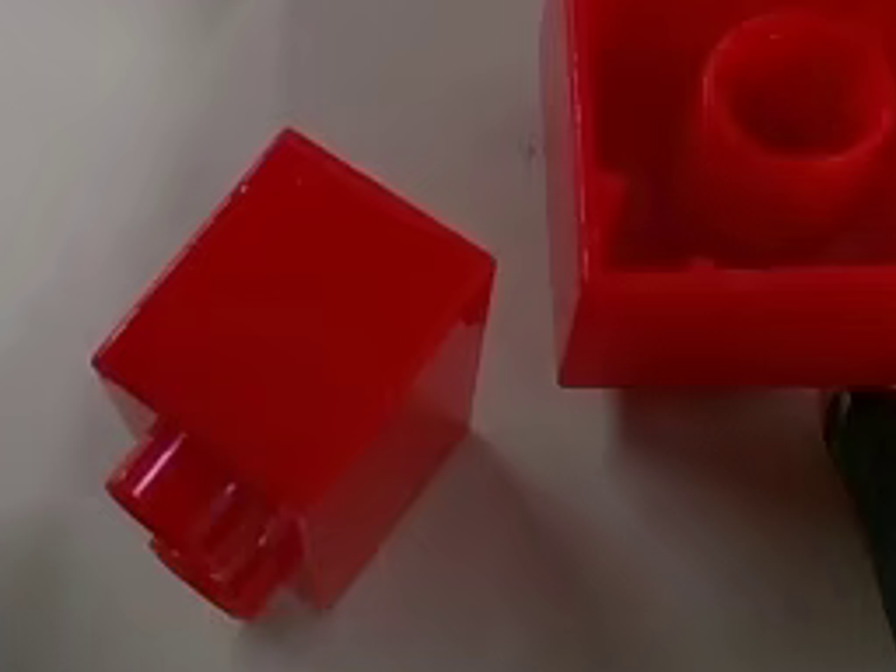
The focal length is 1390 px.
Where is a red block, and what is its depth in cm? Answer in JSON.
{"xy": [295, 372], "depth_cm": 9.0}
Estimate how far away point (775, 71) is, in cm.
9.5
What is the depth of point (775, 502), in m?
0.106
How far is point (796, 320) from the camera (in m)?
0.092
